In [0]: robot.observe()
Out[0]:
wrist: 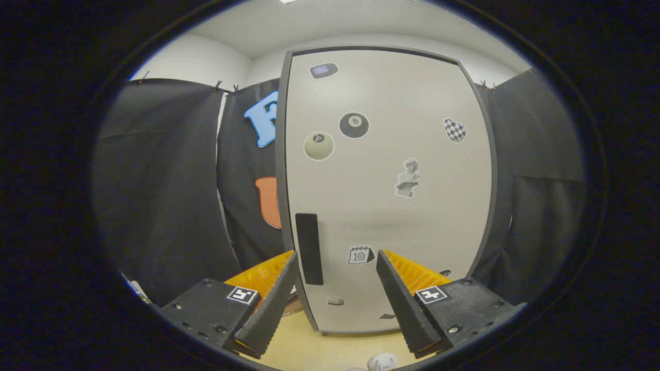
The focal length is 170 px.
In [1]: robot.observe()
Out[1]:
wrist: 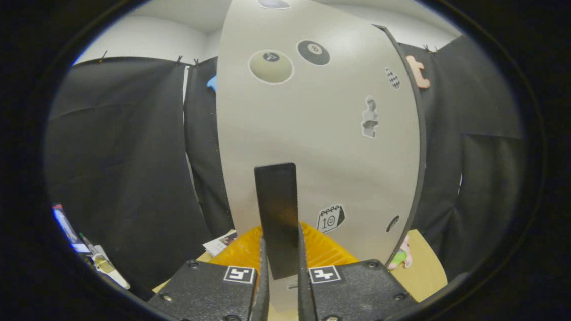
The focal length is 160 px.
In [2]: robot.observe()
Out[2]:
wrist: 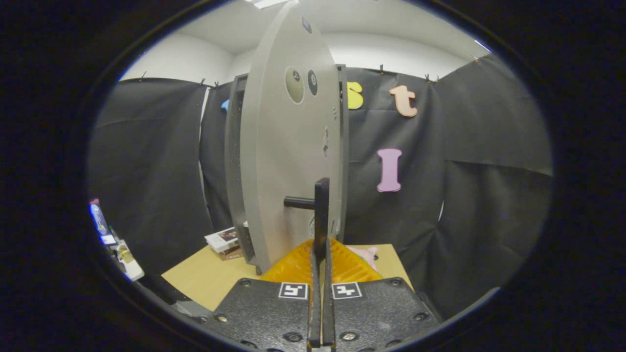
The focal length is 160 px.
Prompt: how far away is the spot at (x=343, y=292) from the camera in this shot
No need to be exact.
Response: 6 centimeters

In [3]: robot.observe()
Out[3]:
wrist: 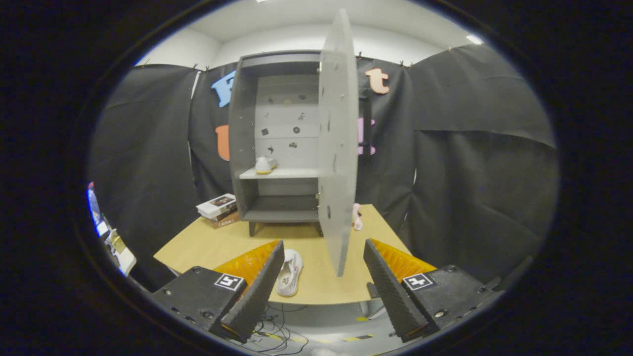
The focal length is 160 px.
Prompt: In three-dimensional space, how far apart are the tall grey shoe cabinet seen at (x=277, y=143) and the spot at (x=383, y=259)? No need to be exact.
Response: 40 centimeters

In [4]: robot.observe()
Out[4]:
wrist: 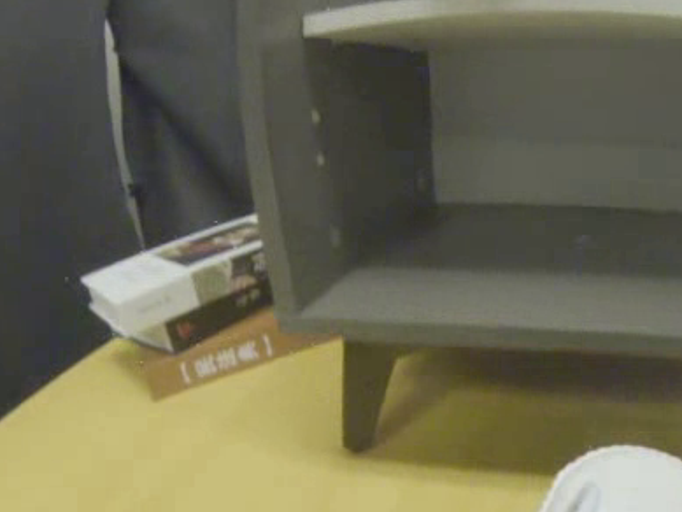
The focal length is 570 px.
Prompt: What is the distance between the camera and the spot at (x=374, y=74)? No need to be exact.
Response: 40 centimeters

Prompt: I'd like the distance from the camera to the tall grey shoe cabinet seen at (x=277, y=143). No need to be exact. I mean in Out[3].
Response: 41 centimeters

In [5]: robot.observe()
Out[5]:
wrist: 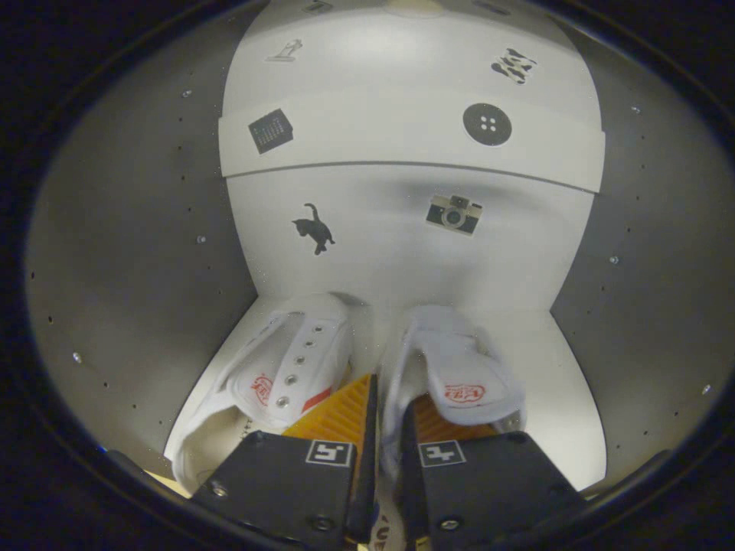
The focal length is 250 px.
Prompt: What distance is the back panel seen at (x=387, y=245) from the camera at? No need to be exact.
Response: 22 centimeters

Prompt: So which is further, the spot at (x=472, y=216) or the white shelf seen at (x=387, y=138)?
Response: The spot at (x=472, y=216)

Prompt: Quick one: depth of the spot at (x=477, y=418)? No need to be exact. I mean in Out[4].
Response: 38 centimeters

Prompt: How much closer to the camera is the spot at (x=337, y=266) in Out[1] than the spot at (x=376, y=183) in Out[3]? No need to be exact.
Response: 51 centimeters

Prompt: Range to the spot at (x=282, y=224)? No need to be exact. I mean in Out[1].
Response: 14 centimeters

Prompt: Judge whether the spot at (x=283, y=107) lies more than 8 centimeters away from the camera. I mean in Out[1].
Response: Yes

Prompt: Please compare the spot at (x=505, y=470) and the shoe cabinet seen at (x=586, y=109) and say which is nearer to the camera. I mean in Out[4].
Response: The spot at (x=505, y=470)

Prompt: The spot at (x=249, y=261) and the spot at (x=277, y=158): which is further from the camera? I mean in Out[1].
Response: The spot at (x=277, y=158)

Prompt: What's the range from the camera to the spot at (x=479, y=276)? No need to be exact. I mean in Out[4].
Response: 33 centimeters

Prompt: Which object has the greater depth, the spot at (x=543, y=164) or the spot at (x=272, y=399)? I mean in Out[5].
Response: The spot at (x=543, y=164)

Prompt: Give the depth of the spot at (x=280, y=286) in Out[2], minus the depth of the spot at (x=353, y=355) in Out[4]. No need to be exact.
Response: -30 centimeters

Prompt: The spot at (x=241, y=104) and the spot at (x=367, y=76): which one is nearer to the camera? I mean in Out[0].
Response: The spot at (x=367, y=76)

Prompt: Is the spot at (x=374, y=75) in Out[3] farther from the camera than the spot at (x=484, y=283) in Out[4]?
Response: Yes

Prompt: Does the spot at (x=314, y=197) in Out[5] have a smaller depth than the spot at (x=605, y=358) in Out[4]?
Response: Yes

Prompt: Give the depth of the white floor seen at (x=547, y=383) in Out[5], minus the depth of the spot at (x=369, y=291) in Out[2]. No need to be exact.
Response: 10 centimeters

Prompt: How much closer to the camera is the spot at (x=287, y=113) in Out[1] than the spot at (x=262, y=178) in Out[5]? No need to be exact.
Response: 4 centimeters

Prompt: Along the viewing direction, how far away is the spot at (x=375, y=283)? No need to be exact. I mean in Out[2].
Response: 6 centimeters

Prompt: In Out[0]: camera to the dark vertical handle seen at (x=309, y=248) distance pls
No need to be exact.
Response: 26 centimeters

